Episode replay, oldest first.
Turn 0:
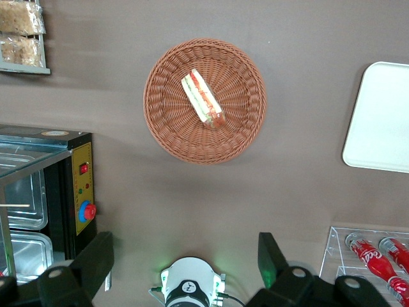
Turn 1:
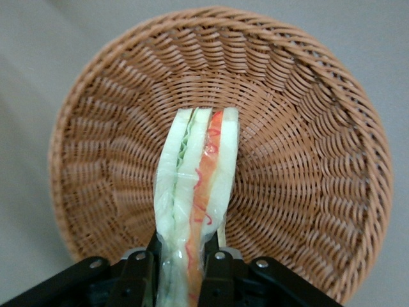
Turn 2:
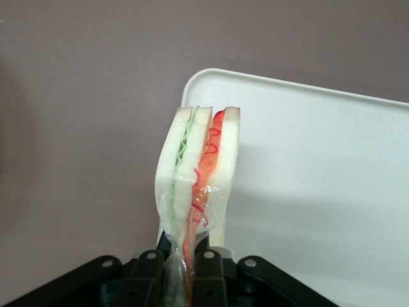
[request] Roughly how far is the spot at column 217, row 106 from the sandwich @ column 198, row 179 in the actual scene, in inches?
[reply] 7.3 inches.
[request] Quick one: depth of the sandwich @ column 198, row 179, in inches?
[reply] 4.9 inches.
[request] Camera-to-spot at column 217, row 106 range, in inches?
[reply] 11.6 inches.
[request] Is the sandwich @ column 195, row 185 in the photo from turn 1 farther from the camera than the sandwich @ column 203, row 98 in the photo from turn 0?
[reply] Nope.
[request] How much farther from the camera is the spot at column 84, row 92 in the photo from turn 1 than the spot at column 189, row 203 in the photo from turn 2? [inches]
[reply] 3.8 inches.
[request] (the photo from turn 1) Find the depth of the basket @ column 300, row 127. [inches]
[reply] 8.9 inches.
